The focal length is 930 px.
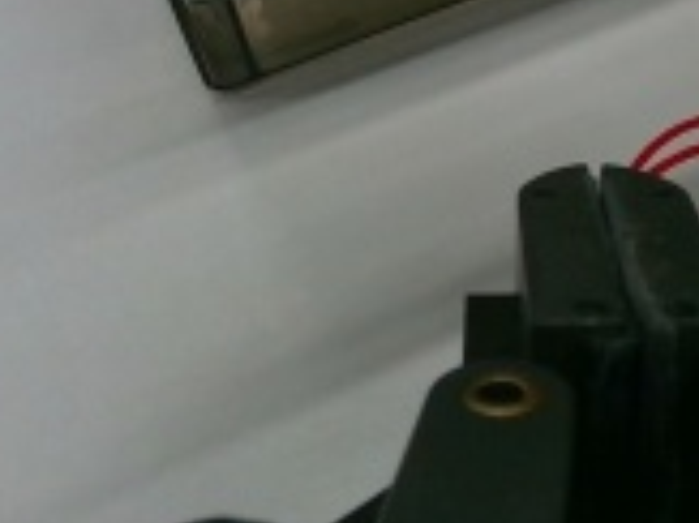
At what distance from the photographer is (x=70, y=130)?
0.22 meters

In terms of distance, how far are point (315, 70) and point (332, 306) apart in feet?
0.21

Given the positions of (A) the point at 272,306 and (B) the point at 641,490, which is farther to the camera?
(A) the point at 272,306

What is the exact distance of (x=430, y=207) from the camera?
19.5cm

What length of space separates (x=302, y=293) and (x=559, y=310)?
111mm

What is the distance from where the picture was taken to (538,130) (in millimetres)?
203

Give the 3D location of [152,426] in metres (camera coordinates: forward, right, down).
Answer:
(0.178, -0.034, 0.029)

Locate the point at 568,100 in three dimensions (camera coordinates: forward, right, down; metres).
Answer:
(0.206, 0.050, -0.037)

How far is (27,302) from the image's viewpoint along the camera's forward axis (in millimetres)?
198

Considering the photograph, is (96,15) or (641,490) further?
(96,15)

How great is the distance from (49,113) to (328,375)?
9.8 centimetres

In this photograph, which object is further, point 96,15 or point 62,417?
point 96,15

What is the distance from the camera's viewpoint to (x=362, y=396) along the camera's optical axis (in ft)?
0.57

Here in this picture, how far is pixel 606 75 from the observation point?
0.685 feet

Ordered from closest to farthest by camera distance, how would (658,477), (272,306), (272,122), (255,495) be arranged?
(658,477) < (255,495) < (272,306) < (272,122)

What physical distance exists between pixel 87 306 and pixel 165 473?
0.133 feet

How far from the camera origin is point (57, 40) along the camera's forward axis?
241mm

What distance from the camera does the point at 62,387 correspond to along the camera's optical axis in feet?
0.61

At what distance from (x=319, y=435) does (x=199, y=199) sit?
62 mm

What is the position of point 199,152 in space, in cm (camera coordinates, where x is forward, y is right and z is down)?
(21.3, -3.2, -2.5)

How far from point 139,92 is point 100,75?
12mm

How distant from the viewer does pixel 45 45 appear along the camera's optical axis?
240mm

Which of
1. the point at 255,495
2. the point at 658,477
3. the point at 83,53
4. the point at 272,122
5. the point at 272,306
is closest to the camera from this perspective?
the point at 658,477
